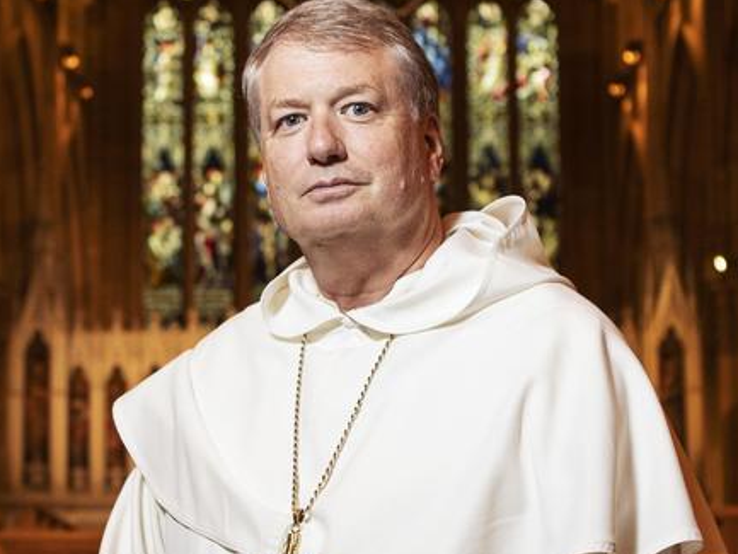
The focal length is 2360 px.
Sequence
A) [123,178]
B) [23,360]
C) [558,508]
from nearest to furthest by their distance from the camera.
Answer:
[558,508] < [23,360] < [123,178]

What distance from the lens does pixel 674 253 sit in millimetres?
22999

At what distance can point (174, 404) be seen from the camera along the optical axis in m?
2.76

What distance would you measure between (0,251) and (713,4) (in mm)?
7676

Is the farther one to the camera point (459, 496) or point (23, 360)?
point (23, 360)

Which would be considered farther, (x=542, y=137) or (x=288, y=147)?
(x=542, y=137)

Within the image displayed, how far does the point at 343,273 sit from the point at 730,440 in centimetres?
1960

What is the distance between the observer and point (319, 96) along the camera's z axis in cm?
263

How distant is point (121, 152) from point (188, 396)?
27150 millimetres

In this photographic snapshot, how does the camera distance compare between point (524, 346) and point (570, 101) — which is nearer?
point (524, 346)

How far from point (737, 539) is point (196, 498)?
34.2 ft

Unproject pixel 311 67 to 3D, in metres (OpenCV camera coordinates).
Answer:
(-0.06, -0.23, 2.63)

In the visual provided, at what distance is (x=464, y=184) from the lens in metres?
29.6

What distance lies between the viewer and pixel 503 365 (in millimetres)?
2509

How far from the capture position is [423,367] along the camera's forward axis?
2.58 metres

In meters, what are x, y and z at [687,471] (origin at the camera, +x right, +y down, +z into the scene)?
(0.34, 0.21, 2.53)

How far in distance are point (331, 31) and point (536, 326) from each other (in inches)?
16.0

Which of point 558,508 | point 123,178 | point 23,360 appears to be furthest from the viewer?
point 123,178

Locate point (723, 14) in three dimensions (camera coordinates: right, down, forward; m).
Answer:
(3.41, -2.53, 22.77)

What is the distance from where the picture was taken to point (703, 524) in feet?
8.17

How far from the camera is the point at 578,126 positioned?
29650mm

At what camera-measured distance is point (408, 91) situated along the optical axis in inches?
105

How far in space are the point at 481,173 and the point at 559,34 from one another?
205cm
